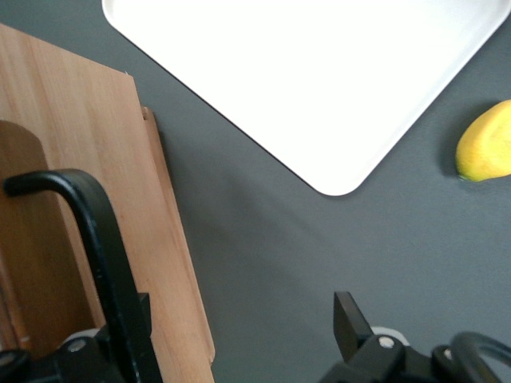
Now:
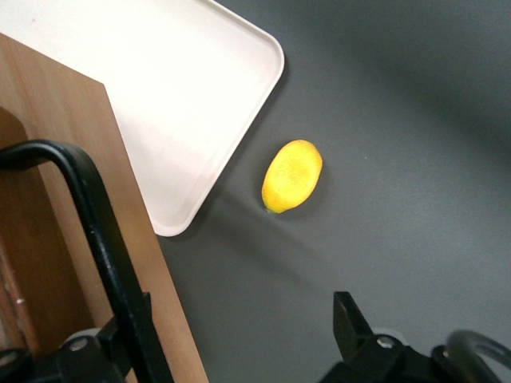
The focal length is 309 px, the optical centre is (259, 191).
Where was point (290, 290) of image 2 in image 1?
[461, 267]
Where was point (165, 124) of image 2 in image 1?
[344, 72]
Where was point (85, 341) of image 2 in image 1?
on the gripper
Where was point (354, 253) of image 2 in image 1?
out of view
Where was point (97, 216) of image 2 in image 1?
on the gripper
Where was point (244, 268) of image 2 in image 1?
[411, 239]
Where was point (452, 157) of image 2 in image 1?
out of view
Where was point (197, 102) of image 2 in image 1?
[387, 49]
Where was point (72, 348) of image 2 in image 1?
on the gripper
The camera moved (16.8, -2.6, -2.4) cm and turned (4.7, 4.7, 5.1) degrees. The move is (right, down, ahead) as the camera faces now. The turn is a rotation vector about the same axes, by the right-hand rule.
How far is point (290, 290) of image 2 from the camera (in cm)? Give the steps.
Match in image 1: (461, 267)
Lens distortion: small
Without the rotation = (461, 267) rotated by (-4.7, -4.7, -5.1) degrees = (437, 273)
Shift in x = 437 - 290 = 147 px
Pixels from centre = 437 - 259 = 178 px
Depth = (focal length * move right - pixels from centre * move ahead) / shift = (309 * 16.8 - 178 * (-2.4)) / 147 = (5191.2 - (-427.2)) / 147 = 5618.4 / 147 = 38.2 cm
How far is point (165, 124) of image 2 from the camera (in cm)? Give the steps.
Match in image 1: (344, 72)
Lens distortion: small
Without the rotation = (344, 72) rotated by (-4.7, -4.7, -5.1) degrees = (306, 96)
Shift in x = 306 - 165 = 141 px
Pixels from centre = 306 - 259 = 47 px
Depth = (focal length * move right - pixels from centre * move ahead) / shift = (309 * 16.8 - 47 * (-2.4)) / 141 = (5191.2 - (-112.8)) / 141 = 5304 / 141 = 37.6 cm
